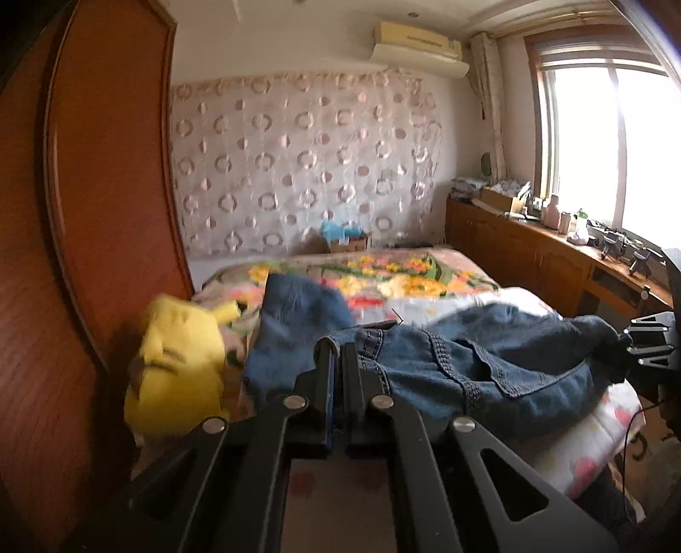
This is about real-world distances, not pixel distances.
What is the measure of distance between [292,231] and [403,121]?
1323 mm

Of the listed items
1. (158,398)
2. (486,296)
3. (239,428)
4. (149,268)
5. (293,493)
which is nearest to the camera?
(239,428)

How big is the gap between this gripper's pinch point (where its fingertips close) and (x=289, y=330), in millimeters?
276

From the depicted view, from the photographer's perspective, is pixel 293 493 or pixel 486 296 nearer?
pixel 293 493

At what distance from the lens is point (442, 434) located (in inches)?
2.47

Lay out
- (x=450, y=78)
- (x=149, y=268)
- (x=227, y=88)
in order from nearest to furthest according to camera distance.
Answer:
(x=149, y=268)
(x=227, y=88)
(x=450, y=78)

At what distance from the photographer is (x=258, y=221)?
1.978 metres

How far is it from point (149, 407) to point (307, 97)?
2093 mm

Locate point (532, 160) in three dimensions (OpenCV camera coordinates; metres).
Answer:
(1.577, -0.992, 1.518)

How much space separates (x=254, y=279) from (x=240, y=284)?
3.46 inches

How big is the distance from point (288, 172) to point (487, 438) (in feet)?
6.776

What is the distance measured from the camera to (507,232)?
1.569m

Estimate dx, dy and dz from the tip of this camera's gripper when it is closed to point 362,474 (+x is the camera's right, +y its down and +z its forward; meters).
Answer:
(0.027, 0.174, 0.097)

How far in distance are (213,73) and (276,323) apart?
83.69 inches

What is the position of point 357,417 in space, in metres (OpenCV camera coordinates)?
(0.006, 0.041, 0.072)

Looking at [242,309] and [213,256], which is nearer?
[242,309]

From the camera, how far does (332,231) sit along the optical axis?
207.2cm

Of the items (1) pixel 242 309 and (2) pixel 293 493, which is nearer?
(2) pixel 293 493

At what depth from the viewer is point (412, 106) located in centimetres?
178.2

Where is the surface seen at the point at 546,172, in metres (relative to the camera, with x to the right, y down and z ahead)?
(1.672, -0.882, 1.466)

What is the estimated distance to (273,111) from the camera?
1.628 metres

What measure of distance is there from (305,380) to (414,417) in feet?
0.133

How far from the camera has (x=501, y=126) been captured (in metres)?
1.640

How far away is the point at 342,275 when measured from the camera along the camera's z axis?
1327 millimetres

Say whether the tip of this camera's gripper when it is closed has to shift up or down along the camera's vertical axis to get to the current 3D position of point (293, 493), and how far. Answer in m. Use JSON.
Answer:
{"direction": "down", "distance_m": 0.187}

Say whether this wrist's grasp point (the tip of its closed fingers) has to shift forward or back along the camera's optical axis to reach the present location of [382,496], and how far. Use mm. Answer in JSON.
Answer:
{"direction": "forward", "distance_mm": 71}

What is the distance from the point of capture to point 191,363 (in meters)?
0.487
